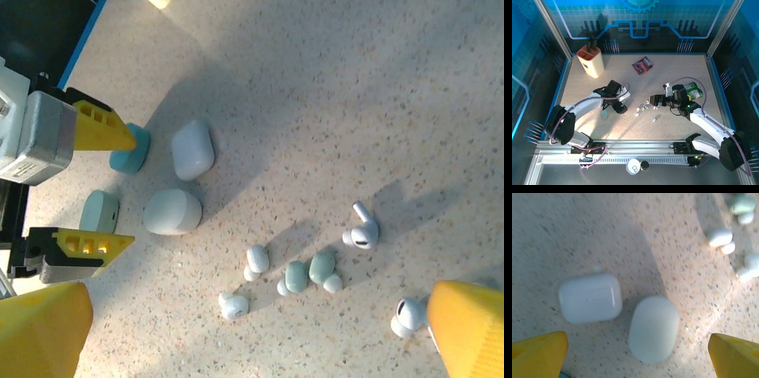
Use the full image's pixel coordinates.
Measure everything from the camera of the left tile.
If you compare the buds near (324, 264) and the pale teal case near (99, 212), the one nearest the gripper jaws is the buds.
